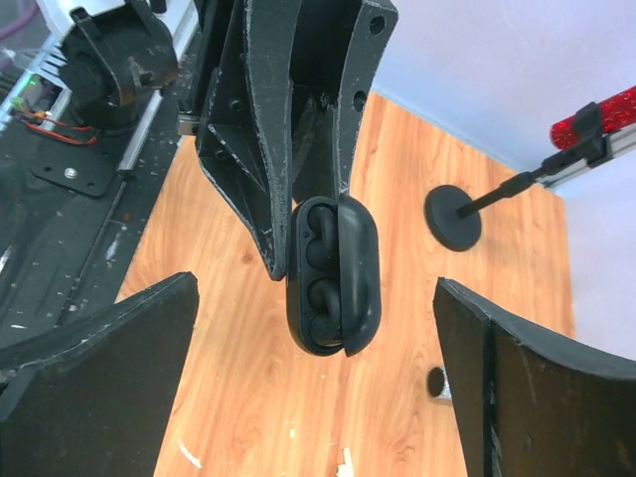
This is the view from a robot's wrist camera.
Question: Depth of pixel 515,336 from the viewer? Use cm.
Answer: roughly 8.7 centimeters

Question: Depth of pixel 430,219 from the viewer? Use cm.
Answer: roughly 64.3 centimeters

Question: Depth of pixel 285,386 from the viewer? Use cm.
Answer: roughly 46.9 centimeters

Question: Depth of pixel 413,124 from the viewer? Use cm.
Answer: roughly 71.0 centimeters

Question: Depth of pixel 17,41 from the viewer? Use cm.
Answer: roughly 45.7 centimeters

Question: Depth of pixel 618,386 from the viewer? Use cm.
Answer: roughly 5.2 centimeters

